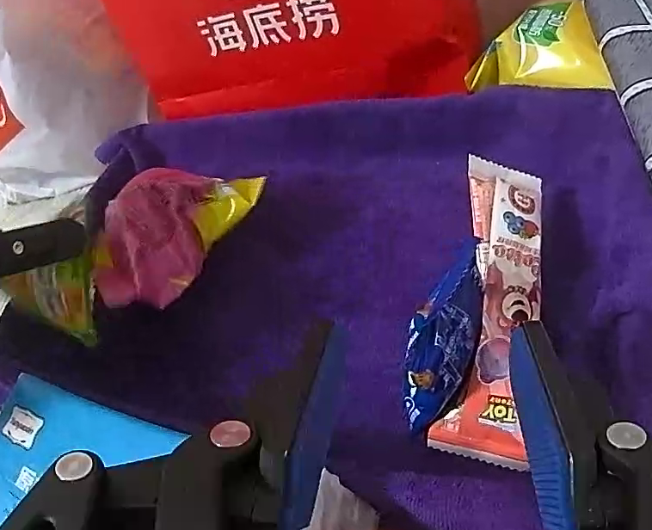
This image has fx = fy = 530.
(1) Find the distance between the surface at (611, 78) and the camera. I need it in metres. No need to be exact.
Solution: Around 0.24 m
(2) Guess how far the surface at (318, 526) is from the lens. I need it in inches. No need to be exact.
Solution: Around 5 in
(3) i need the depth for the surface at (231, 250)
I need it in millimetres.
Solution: Around 300 mm
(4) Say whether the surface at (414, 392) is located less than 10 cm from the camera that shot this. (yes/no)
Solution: No
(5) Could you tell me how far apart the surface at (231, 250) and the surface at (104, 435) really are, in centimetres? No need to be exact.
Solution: Around 15 cm
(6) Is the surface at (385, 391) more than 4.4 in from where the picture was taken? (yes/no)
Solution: Yes
